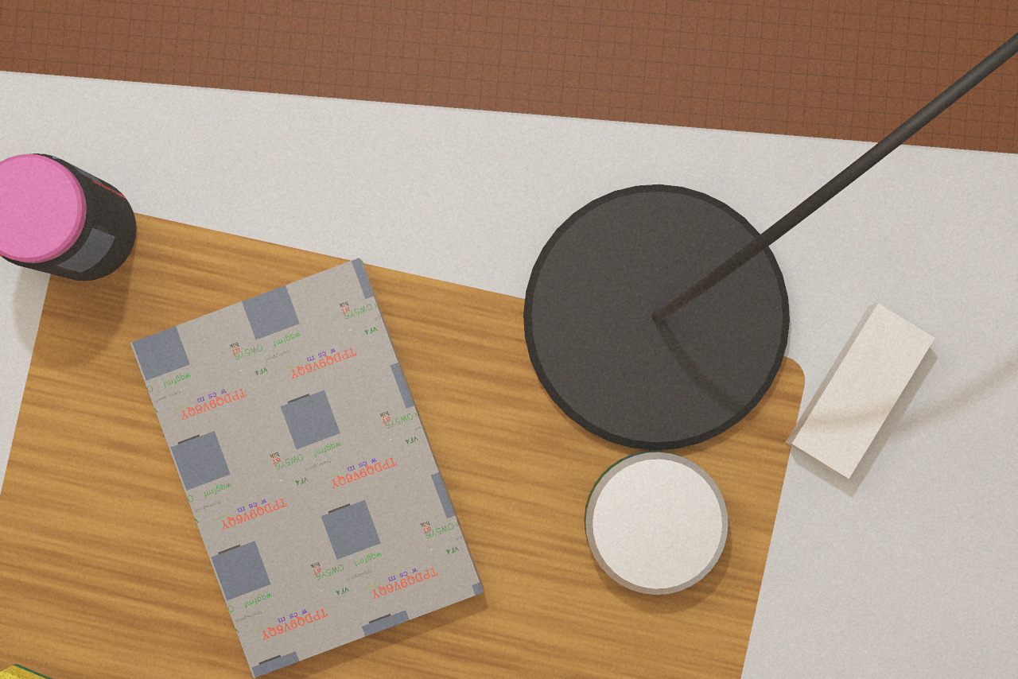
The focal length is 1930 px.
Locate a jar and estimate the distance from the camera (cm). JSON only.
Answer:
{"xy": [62, 219], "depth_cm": 104.5}

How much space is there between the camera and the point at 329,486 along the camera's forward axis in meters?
1.159

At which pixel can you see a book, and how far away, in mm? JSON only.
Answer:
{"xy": [307, 467], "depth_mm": 1159}

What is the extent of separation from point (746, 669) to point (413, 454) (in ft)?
0.800

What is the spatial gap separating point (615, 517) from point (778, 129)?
0.930 metres

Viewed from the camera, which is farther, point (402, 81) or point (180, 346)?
point (402, 81)

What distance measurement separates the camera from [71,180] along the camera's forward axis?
1046 mm

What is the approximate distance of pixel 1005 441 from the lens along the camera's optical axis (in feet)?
3.891

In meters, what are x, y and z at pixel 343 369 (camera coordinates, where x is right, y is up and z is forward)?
(-0.100, -0.018, 1.161)

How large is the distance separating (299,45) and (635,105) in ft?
1.159

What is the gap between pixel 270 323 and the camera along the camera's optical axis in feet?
3.812

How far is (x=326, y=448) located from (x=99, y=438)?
0.476ft

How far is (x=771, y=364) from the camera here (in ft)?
3.836

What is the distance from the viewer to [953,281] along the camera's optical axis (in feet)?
3.900

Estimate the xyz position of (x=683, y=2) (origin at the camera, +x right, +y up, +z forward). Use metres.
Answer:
(0.181, 0.349, 1.999)

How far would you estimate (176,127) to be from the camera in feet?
3.913

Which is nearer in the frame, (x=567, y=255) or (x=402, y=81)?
(x=567, y=255)

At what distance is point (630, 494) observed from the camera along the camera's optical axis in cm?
115.0
